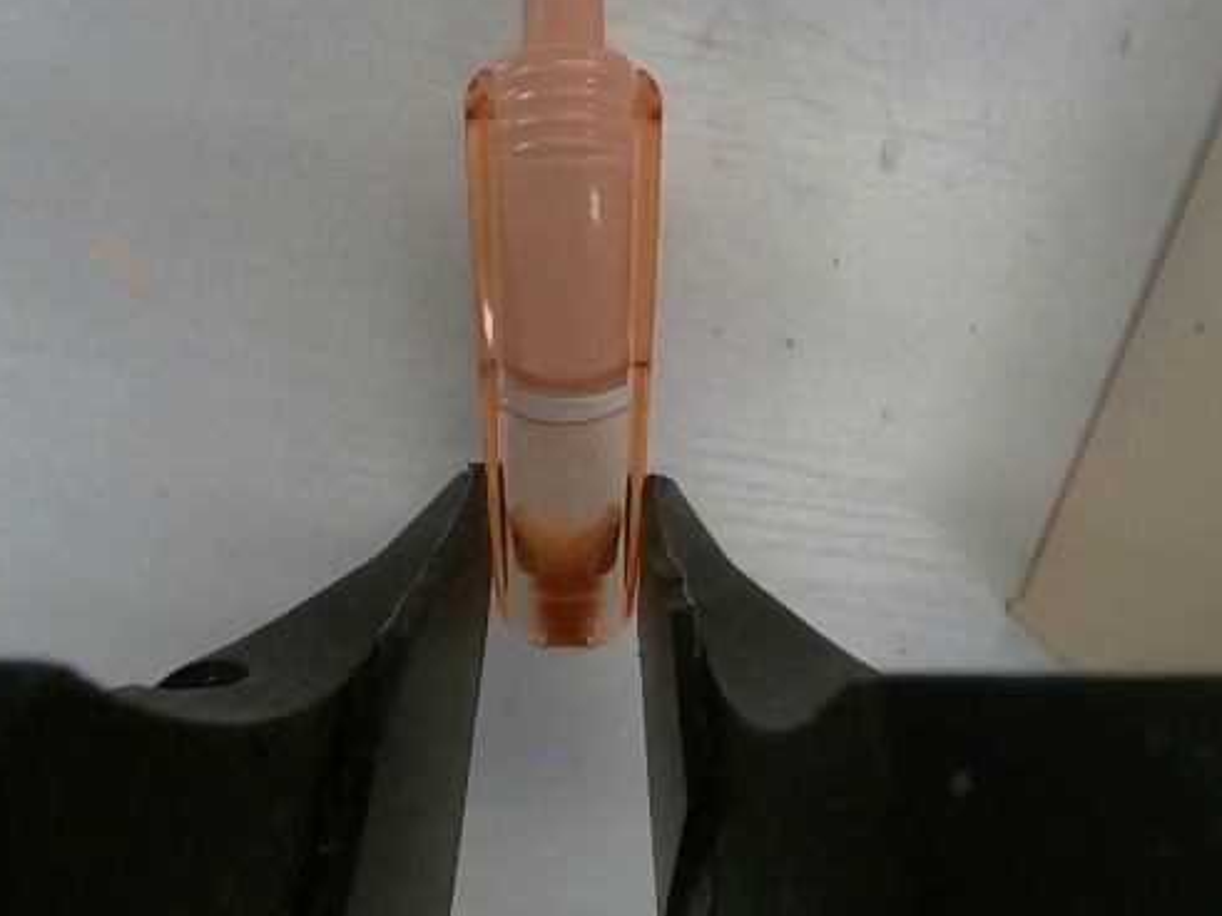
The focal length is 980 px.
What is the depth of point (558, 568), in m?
0.14
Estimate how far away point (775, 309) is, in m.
0.18
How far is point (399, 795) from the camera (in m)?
0.08
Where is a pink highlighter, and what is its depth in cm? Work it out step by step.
Position in the image: (561, 115)
Opposite edges: (471, 214), (658, 214)
Span in pixels = 658 − 471 = 187 px
Real span ≈ 2.5 cm
Distance from the camera = focal length × real span / span in pixels = 980 × 2.5 / 187 = 13.1 cm
